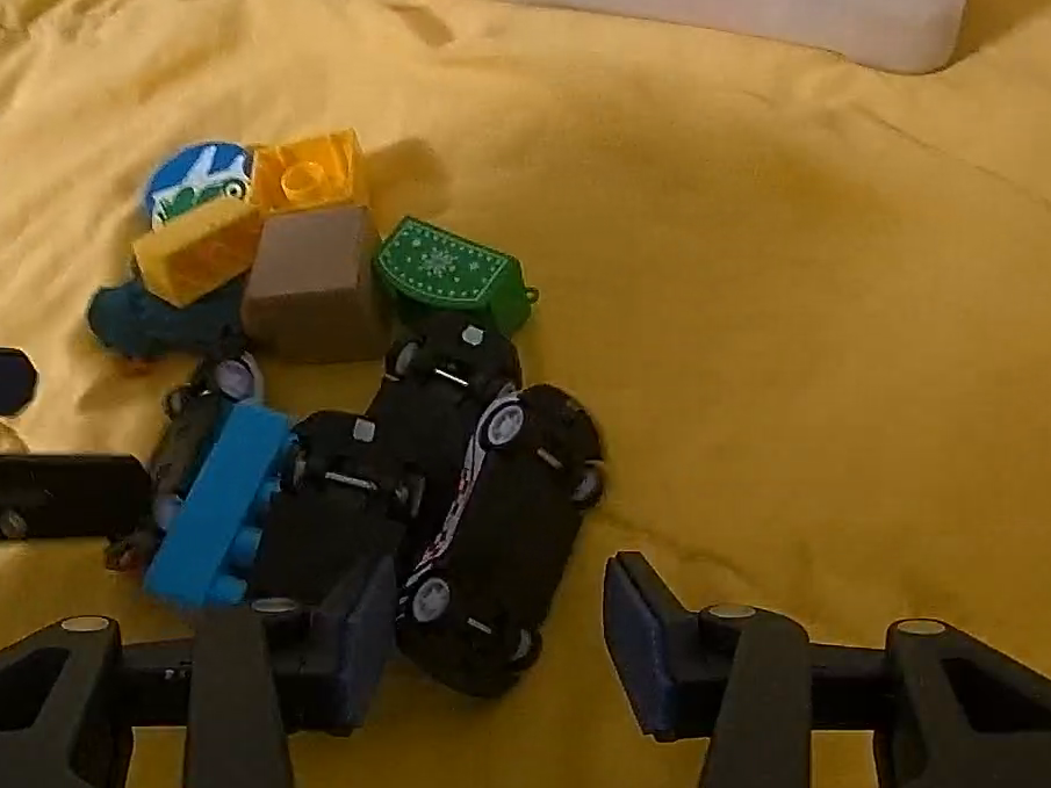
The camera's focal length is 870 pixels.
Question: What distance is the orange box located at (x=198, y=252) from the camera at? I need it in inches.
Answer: 8.7 in

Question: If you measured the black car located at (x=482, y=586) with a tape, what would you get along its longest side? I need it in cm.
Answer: 6.4 cm

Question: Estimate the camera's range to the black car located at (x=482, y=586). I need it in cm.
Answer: 15.6 cm

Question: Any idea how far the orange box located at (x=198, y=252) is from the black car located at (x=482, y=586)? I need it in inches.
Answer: 4.9 in

